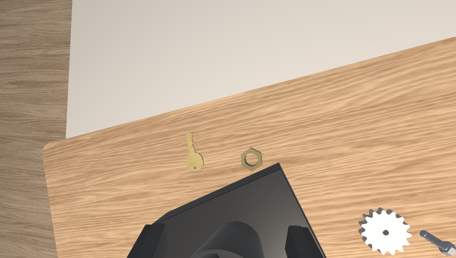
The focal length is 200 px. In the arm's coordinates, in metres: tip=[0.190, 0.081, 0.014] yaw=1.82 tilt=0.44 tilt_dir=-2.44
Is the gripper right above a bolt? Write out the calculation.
Bolt: pixel (441, 244)
Going straight down, the gripper lands at: (247, 185)
Offset right in the picture ≈ 0.204 m
Offset up in the picture ≈ -0.059 m
Picture right, in the arm's axes = (cos(yaw), sin(yaw)) = (cos(1.82), sin(1.82)) = (-0.247, 0.969)
Picture up, in the arm's axes = (-sin(yaw), cos(yaw)) = (-0.969, -0.247)
Move = offset right × picture right + offset up × picture up = 0.204 × (-0.247, 0.969) + (-0.059) × (-0.969, -0.247) = (0.007, 0.212) m
Goal = tip + move = (0.190, 0.081) + (0.007, 0.212) = (0.197, 0.293) m
Length of the move = √(0.007² + 0.212²) = 0.212 m
Lined up (within 0.02 m)? 0.212 ≥ 0.02, so no
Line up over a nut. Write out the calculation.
Nut: pixel (248, 165)
Going straight down, the gripper lands at: (247, 185)
Offset right in the picture ≈ -0.004 m
Offset up in the picture ≈ 0.017 m
Picture right, in the arm's axes = (cos(yaw), sin(yaw)) = (cos(1.82), sin(1.82)) = (-0.247, 0.969)
Picture up, in the arm's axes = (-sin(yaw), cos(yaw)) = (-0.969, -0.247)
Move = offset right × picture right + offset up × picture up = -0.004 × (-0.247, 0.969) + 0.017 × (-0.969, -0.247) = (-0.015, -0.008) m
Goal = tip + move = (0.190, 0.081) + (-0.015, -0.008) = (0.175, 0.073) m
Length of the move = √((-0.015)² + (-0.008)²) = 0.017 m
Lined up already (within 0.02 m)? 0.017 < 0.02, so yes
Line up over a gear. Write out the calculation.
Gear: pixel (390, 234)
Going straight down, the gripper lands at: (247, 185)
Offset right in the picture ≈ 0.157 m
Offset up in the picture ≈ -0.053 m
Picture right, in the arm's axes = (cos(yaw), sin(yaw)) = (cos(1.82), sin(1.82)) = (-0.247, 0.969)
Picture up, in the arm's axes = (-sin(yaw), cos(yaw)) = (-0.969, -0.247)
Move = offset right × picture right + offset up × picture up = 0.157 × (-0.247, 0.969) + (-0.053) × (-0.969, -0.247) = (0.013, 0.165) m
Goal = tip + move = (0.190, 0.081) + (0.013, 0.165) = (0.203, 0.246) m
Length of the move = √(0.013² + 0.165²) = 0.166 m
Lined up already (within 0.02 m)? 0.166 ≥ 0.02, so no
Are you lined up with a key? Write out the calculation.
Key: pixel (193, 156)
Going straight down, the gripper lands at: (247, 185)
Offset right in the picture ≈ -0.082 m
Offset up in the picture ≈ 0.024 m
Picture right, in the arm's axes = (cos(yaw), sin(yaw)) = (cos(1.82), sin(1.82)) = (-0.247, 0.969)
Picture up, in the arm's axes = (-sin(yaw), cos(yaw)) = (-0.969, -0.247)
Move = offset right × picture right + offset up × picture up = -0.082 × (-0.247, 0.969) + 0.024 × (-0.969, -0.247) = (-0.003, -0.085) m
Goal = tip + move = (0.190, 0.081) + (-0.003, -0.085) = (0.187, -0.004) m
Length of the move = √((-0.003)² + (-0.085)²) = 0.085 m
Lined up (within 0.02 m)? 0.085 ≥ 0.02, so no
